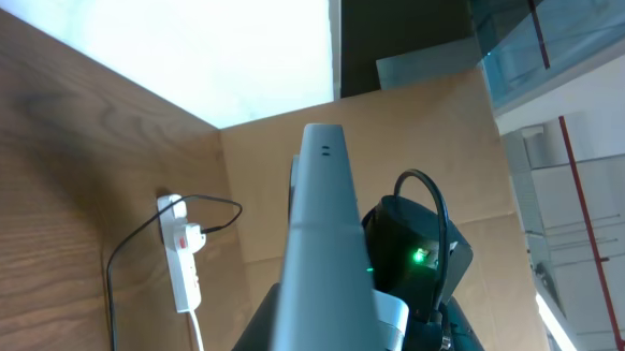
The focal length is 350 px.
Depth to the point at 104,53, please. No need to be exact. 0.51 m
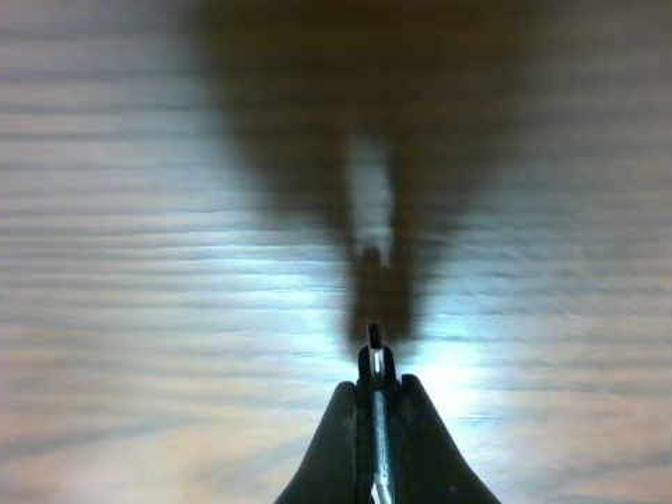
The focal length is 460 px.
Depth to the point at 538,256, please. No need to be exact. 0.08 m
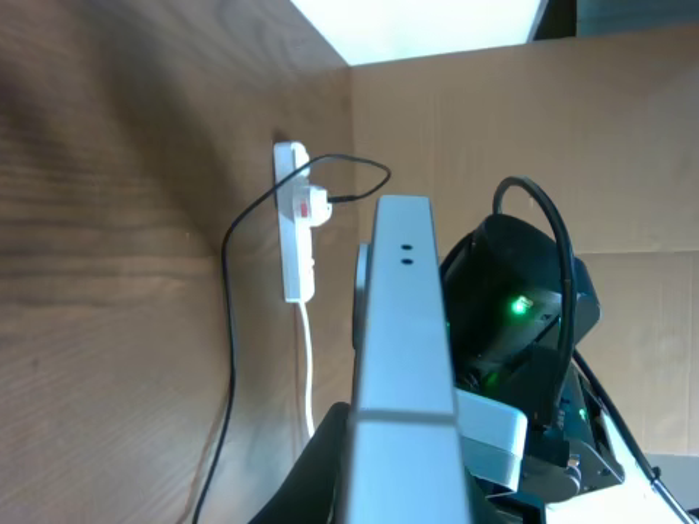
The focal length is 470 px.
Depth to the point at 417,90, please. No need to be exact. 0.96 m
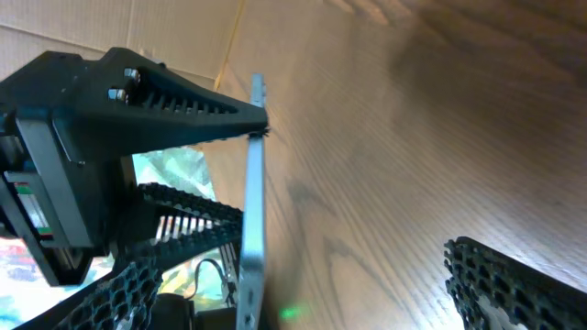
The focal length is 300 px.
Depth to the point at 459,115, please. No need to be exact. 0.20 m
